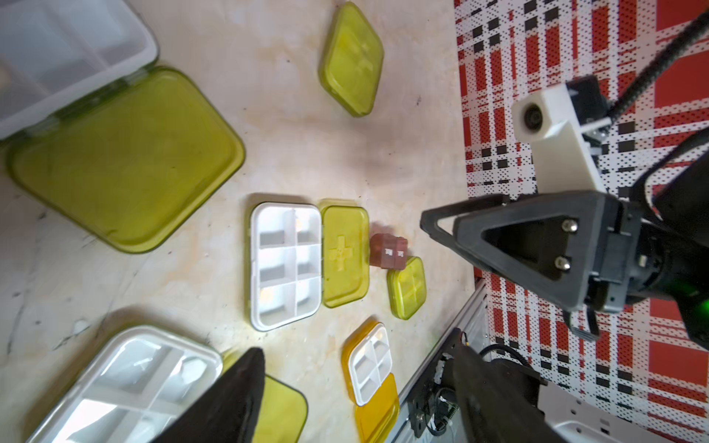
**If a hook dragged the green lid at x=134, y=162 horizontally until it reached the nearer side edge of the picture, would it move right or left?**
left

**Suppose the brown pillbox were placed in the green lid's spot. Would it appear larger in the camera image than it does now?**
yes

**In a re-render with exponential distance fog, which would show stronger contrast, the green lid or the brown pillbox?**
the green lid

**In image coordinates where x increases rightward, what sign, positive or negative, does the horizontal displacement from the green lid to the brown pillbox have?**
positive

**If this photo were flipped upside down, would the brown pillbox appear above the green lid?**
yes

